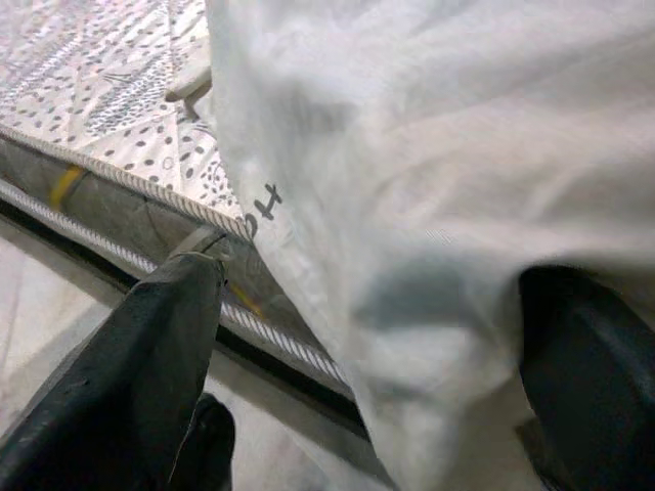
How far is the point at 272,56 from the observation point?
152 mm

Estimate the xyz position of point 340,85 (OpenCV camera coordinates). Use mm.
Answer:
(3, -42, 111)

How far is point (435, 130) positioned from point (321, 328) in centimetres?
11.4

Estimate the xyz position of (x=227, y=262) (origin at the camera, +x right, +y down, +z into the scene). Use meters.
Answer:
(-0.061, 0.013, 0.255)

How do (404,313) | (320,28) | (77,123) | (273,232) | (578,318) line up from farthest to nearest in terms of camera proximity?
(77,123) > (273,232) > (320,28) > (404,313) > (578,318)

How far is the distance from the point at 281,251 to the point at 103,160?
192 millimetres

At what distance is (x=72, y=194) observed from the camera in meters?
0.335

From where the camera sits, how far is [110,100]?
349 mm

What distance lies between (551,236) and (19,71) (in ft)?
1.692

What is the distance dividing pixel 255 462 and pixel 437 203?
0.578m

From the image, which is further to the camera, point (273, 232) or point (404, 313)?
point (273, 232)

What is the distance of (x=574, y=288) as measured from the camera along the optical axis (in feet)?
0.240

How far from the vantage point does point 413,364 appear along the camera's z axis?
91mm

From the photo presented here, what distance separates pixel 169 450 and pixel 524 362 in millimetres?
68

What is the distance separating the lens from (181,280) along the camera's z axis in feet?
0.257

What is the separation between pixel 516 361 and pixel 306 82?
0.308 ft

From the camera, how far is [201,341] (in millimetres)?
87

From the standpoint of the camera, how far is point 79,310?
0.786 metres

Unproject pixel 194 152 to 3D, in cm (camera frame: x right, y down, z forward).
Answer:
(-9.2, -6.1, 28.9)

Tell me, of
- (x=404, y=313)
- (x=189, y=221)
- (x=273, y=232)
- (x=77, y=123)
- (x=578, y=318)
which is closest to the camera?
(x=578, y=318)

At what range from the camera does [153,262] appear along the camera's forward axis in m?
0.312

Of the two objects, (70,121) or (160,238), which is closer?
(160,238)

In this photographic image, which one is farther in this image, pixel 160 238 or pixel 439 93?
pixel 160 238
